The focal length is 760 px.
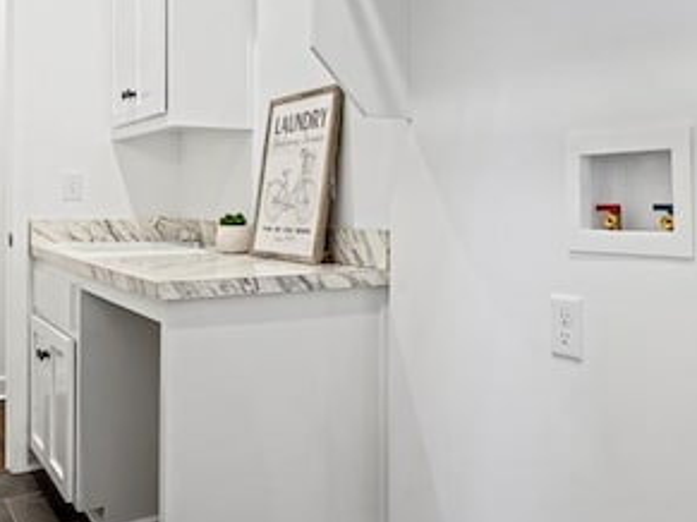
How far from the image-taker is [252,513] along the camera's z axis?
1.75 metres

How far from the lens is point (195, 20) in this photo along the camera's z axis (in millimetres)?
2455

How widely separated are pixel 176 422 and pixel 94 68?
1930 mm

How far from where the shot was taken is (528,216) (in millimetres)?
1480

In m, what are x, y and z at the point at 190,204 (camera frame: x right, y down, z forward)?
(-0.65, -0.24, 3.17)

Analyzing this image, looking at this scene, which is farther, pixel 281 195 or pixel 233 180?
pixel 233 180

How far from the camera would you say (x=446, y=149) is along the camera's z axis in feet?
5.51

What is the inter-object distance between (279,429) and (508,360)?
0.56m

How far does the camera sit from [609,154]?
4.34ft

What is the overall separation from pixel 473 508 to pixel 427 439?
19 cm

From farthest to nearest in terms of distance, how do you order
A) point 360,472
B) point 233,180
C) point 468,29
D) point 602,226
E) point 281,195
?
point 233,180
point 281,195
point 360,472
point 468,29
point 602,226

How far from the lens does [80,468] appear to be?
2.28 meters

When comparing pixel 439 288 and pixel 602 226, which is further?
pixel 439 288

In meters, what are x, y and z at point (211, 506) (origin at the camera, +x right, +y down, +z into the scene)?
(-0.30, 0.53, 1.70)

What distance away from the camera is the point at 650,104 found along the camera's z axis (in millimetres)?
1229

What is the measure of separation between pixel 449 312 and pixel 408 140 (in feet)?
1.39

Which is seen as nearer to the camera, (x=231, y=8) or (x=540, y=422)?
(x=540, y=422)

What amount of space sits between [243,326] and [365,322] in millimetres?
329

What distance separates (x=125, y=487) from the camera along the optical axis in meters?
2.36

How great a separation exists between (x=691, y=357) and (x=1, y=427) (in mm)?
3229

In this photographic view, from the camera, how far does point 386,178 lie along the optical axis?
6.25 ft

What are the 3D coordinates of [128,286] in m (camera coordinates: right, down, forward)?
(-0.51, 0.06, 1.77)

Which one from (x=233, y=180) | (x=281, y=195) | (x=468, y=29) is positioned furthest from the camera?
(x=233, y=180)
